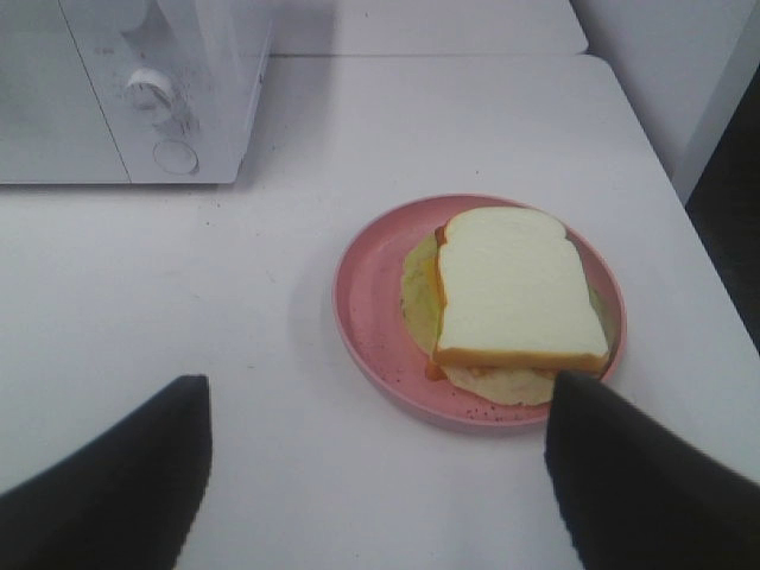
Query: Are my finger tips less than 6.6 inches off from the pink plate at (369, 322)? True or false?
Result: False.
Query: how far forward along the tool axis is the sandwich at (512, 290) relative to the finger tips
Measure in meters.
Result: Around 0.264 meters.
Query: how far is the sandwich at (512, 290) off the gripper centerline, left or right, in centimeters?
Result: 9.5 centimeters to the right.
